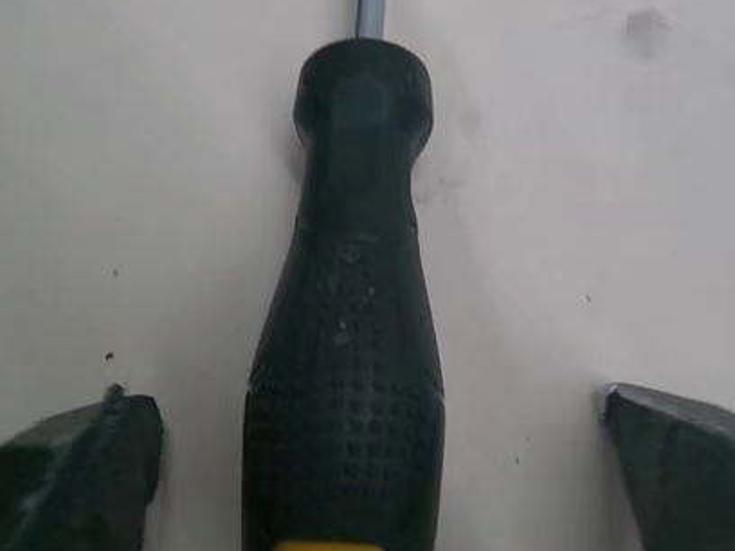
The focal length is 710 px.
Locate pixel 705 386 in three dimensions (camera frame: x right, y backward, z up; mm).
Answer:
(47, -100, -16)

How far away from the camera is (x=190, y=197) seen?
0.367 ft

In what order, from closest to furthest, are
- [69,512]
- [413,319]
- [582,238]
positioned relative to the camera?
[69,512]
[413,319]
[582,238]

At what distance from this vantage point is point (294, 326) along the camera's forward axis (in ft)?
0.28

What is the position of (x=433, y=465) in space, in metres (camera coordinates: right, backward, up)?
(0.008, -0.081, -0.022)

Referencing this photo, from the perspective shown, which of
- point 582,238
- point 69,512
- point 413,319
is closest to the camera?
point 69,512

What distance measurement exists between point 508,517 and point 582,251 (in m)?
0.04

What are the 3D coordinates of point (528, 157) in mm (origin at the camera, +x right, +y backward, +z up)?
(25, -115, 18)

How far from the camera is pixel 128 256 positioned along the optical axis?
108 millimetres

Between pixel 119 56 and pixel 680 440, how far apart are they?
105mm

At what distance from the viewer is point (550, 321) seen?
0.342 feet

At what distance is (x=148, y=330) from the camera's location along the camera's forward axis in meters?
0.10

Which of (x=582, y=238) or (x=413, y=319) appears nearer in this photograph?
(x=413, y=319)

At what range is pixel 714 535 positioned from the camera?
0.233 feet

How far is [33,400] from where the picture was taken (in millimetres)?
99

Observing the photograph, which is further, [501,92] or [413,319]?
[501,92]

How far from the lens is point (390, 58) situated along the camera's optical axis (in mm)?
102

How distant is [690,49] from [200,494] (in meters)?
0.10

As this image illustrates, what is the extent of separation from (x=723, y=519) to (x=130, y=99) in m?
0.10

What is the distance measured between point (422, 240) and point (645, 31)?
54 millimetres

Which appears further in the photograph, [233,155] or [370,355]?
[233,155]

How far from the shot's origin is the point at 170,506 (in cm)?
9.2

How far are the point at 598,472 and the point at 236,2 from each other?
96 mm
